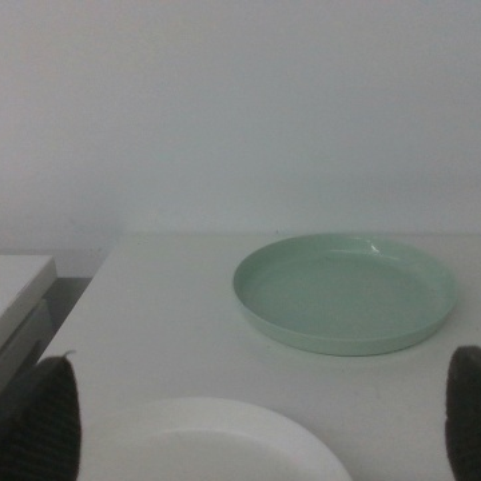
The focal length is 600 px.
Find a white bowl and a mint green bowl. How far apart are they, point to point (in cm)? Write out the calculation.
White bowl: pixel (217, 441), depth ≈ 37.7 cm
Mint green bowl: pixel (344, 290), depth ≈ 55.1 cm
Offset across the image ≈ 13.4 cm
Depth offset = 55.1 − 37.7 = 17.4 cm
Straight-line distance = √(offset across the image² + depth offset²) = √(13.4² + 17.4²) = 22.0 cm
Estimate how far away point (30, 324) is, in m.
0.58
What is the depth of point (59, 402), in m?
0.11
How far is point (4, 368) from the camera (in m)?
0.52
